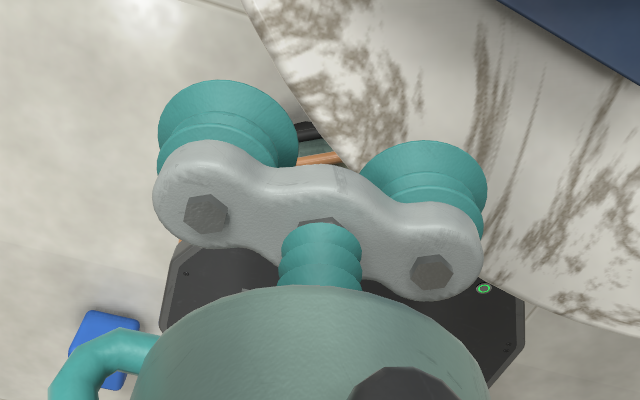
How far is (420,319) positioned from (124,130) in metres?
0.949

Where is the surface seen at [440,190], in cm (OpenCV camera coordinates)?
(2.6, -0.2, 11.9)

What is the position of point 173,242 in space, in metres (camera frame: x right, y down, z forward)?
(-0.289, 0.084, 1.096)

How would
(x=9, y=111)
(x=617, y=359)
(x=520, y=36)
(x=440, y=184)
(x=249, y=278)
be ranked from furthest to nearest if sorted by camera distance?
(x=617, y=359), (x=9, y=111), (x=249, y=278), (x=520, y=36), (x=440, y=184)

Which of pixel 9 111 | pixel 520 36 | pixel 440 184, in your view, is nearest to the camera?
pixel 440 184

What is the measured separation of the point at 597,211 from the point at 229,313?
0.401m

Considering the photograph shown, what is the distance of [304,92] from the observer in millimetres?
358

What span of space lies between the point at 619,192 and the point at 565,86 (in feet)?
0.329

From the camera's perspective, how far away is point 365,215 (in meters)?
0.109

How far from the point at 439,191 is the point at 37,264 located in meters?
1.206

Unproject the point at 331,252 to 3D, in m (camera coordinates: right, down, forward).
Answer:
(0.002, 0.010, 0.101)

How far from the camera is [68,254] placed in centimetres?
112.9

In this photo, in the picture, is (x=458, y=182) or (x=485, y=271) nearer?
(x=458, y=182)

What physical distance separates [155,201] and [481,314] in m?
0.769

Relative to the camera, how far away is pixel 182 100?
0.400ft

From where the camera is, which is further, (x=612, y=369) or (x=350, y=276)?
(x=612, y=369)

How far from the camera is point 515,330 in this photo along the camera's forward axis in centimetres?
82.9

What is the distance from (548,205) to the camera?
0.405m

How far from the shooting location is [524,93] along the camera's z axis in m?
0.352

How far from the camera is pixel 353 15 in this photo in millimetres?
327

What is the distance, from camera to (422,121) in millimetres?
367

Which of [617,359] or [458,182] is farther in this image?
[617,359]

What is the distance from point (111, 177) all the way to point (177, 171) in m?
0.967
